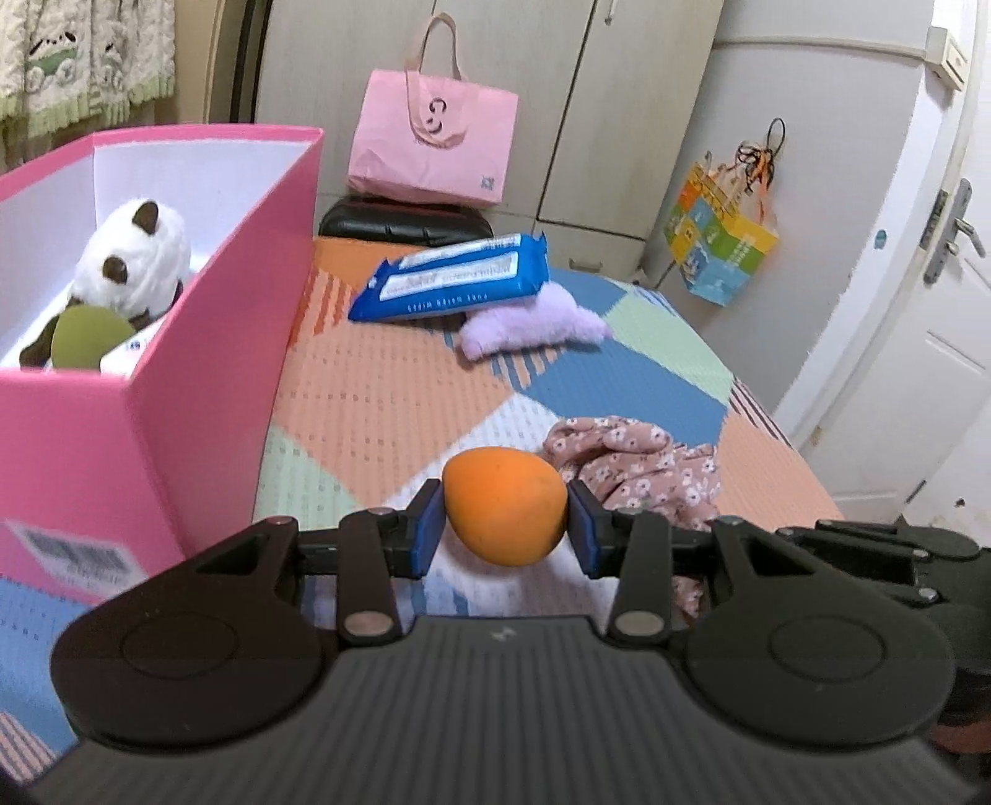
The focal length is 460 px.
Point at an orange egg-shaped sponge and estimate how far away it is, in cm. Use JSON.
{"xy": [503, 504], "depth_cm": 13.8}
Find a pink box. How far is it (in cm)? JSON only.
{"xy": [204, 347], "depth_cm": 9.9}
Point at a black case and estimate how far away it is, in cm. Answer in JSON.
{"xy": [403, 226], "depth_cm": 84.6}
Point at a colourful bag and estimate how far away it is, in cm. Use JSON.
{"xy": [722, 239], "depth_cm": 78.1}
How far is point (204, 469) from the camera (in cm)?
10.3
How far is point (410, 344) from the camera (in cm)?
28.7
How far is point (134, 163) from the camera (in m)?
0.237
